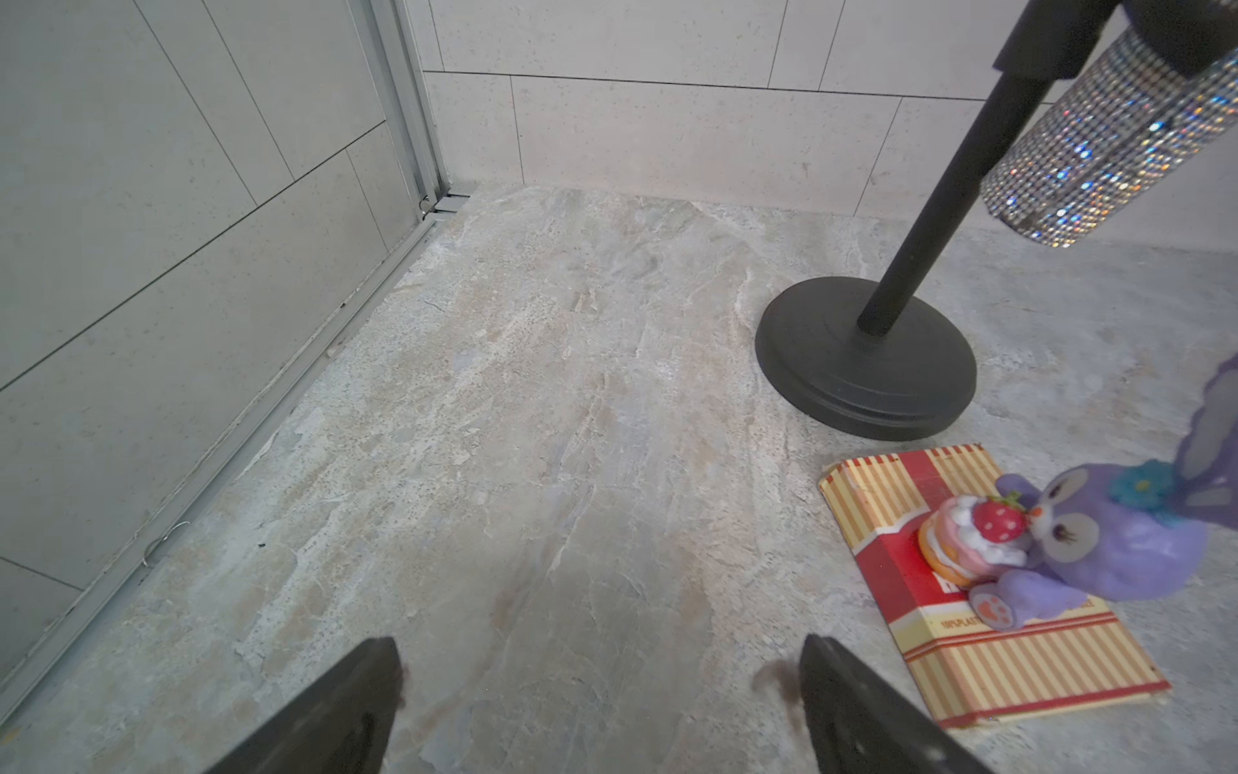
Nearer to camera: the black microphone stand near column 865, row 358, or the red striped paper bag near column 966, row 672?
The nearer one is the red striped paper bag.

